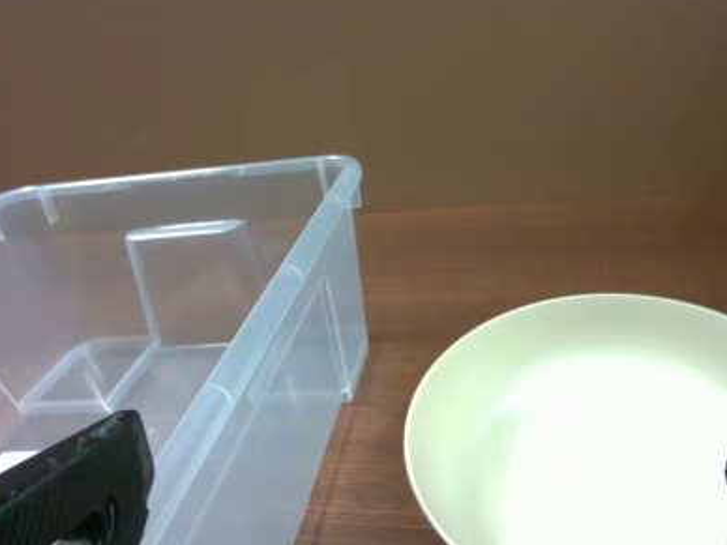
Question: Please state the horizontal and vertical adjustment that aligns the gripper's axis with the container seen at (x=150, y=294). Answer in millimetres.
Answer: left by 228 millimetres, down by 165 millimetres

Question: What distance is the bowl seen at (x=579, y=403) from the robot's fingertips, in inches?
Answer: 11.0 inches

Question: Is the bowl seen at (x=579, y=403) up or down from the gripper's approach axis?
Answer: down

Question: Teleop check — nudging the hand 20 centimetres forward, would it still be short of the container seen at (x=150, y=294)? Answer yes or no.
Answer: yes

